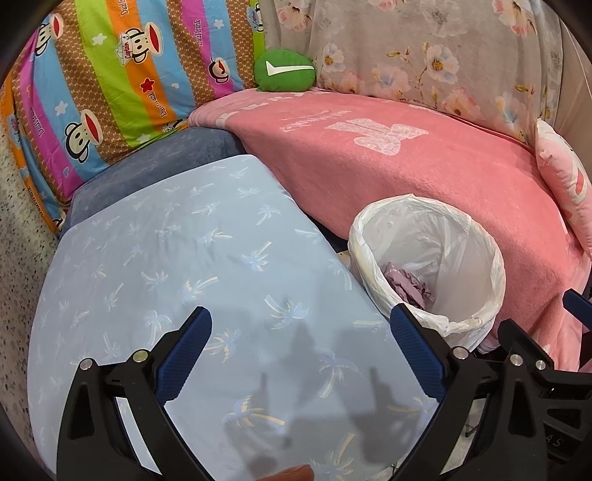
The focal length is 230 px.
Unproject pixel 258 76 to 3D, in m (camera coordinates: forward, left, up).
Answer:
(1.012, 0.237, 0.930)

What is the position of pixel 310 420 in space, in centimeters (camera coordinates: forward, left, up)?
(15.9, -0.9, -15.9)

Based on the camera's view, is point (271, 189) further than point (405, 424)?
Yes

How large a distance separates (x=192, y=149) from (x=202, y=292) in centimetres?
63.6

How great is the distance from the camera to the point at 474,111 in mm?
595

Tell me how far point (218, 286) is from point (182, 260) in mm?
84

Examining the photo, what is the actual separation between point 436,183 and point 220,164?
0.48 m

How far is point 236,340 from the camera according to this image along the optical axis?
0.721 feet

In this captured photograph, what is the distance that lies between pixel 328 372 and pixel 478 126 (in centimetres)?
101.3

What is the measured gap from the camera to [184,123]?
91.2 centimetres

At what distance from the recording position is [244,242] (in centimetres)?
32.2

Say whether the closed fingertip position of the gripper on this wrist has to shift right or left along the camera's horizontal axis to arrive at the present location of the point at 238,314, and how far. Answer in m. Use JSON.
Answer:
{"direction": "left", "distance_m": 0.071}

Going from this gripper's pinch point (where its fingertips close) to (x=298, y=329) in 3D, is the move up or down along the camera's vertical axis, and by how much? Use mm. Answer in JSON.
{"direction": "down", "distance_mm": 56}

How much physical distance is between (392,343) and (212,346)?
18.9 centimetres

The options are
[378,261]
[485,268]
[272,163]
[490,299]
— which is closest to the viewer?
[490,299]

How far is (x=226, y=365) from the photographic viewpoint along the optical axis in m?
0.20

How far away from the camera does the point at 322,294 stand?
254 mm

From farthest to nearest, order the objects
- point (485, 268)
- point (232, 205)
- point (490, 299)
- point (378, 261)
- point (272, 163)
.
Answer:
1. point (272, 163)
2. point (378, 261)
3. point (232, 205)
4. point (485, 268)
5. point (490, 299)

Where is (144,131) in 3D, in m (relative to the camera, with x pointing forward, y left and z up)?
(0.754, 0.707, 0.500)

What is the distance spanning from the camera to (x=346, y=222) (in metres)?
0.53

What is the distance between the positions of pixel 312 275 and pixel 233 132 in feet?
2.26

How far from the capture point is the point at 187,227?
0.36 metres

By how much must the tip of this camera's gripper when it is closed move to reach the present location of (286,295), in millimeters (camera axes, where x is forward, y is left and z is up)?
(126, 17, -25)

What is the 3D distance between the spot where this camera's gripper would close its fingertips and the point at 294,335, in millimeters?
110

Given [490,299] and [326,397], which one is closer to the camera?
[326,397]

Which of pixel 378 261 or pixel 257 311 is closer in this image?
pixel 257 311

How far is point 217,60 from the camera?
800mm
